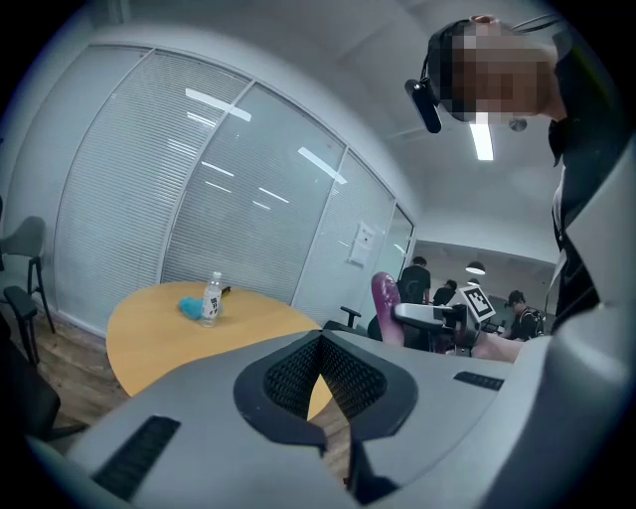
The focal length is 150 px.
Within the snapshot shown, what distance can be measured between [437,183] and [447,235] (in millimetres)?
1238

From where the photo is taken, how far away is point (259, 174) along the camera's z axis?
3.316ft

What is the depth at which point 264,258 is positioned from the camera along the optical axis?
1148 millimetres

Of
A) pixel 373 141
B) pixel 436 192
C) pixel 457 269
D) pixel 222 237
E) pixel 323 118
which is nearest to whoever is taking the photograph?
pixel 222 237

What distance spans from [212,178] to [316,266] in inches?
44.41

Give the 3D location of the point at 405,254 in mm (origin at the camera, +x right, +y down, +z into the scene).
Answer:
(1609, -11, 2526)

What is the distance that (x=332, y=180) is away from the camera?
137.5cm

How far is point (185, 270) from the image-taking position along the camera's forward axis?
32.77 inches

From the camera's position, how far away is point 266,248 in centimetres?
114.2

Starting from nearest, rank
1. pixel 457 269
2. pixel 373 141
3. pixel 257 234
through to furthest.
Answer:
pixel 257 234, pixel 373 141, pixel 457 269

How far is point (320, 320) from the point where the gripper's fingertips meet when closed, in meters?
1.610

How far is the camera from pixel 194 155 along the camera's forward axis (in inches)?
28.78

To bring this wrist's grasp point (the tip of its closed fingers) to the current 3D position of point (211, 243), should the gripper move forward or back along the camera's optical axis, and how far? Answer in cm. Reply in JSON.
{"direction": "forward", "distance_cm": 80.1}

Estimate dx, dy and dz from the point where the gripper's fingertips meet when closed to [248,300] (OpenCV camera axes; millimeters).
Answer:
(-458, 247, 792)

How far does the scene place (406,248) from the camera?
8.258 feet

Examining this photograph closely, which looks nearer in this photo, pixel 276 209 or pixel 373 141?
pixel 276 209

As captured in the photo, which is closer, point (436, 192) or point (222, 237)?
point (222, 237)

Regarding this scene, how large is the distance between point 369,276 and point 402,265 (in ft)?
3.365

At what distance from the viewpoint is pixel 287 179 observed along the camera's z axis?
3.732 ft

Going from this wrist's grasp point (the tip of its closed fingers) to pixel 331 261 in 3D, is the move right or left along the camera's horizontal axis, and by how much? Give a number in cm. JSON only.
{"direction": "right", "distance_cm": 12.7}

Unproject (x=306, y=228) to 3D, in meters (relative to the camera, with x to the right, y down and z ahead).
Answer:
(-0.103, -0.234, 1.309)

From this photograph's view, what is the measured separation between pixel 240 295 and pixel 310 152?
1310mm

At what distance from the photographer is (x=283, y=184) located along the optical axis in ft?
3.704

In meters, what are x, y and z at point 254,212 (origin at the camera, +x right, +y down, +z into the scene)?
(-0.472, -0.316, 1.048)

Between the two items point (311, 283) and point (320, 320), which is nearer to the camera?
point (311, 283)

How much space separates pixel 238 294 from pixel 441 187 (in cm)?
382.2

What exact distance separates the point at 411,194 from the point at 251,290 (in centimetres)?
288.6
